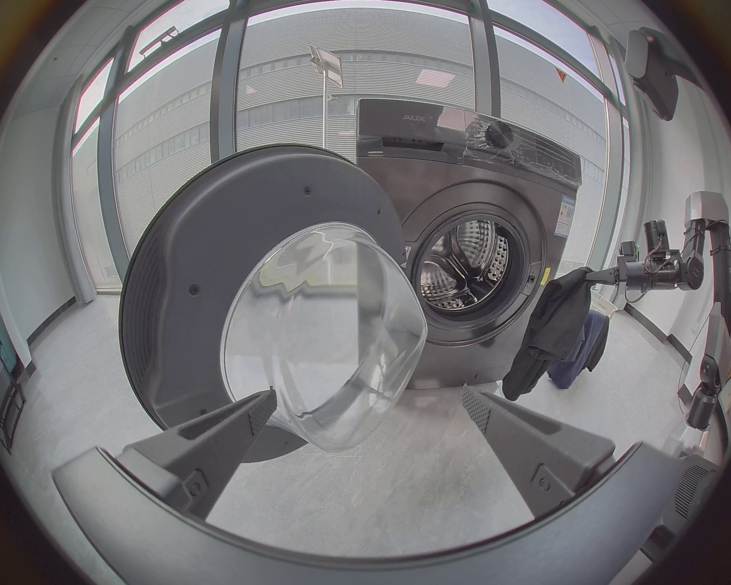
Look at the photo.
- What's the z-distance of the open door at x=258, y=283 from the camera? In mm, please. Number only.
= 161
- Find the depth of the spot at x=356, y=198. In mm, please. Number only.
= 228
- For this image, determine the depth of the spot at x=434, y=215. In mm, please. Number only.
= 399
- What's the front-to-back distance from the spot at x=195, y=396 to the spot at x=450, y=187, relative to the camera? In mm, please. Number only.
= 237
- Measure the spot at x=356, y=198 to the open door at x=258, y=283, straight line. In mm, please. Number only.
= 151
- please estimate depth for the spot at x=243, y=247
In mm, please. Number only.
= 141
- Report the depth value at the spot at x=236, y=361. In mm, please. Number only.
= 157
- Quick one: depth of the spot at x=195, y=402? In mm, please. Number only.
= 127
